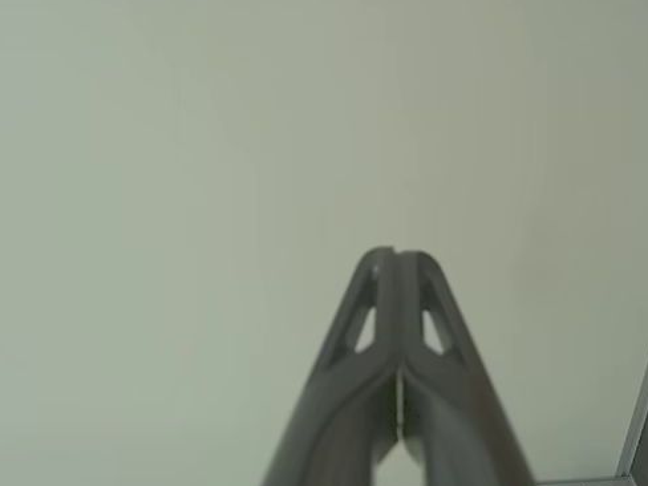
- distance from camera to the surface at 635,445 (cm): 87.4
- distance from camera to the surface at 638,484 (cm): 94.0
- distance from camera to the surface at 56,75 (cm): 60.9
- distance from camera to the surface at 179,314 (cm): 74.6
